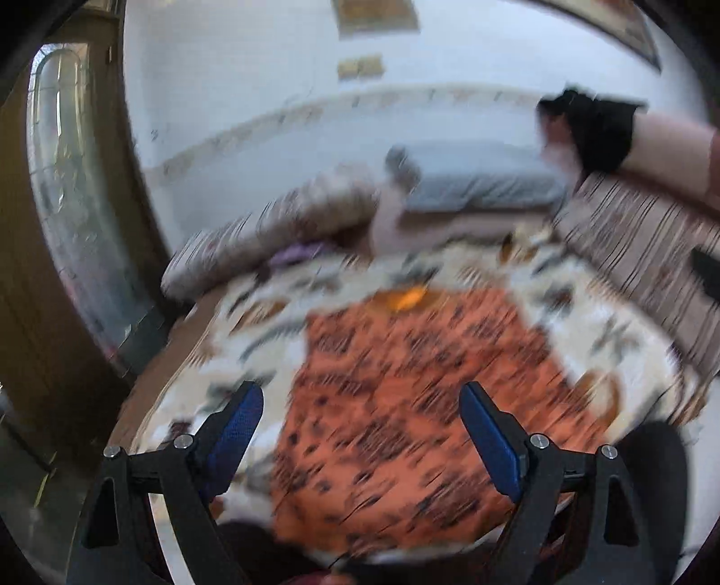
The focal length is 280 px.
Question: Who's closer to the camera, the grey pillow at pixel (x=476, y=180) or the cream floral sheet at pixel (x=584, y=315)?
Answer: Pretty sure it's the cream floral sheet.

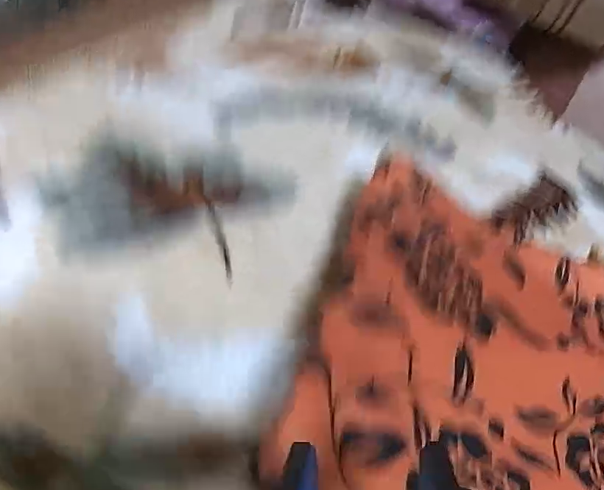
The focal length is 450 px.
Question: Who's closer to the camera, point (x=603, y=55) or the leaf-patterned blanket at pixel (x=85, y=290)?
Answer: Pretty sure it's the leaf-patterned blanket at pixel (x=85, y=290).

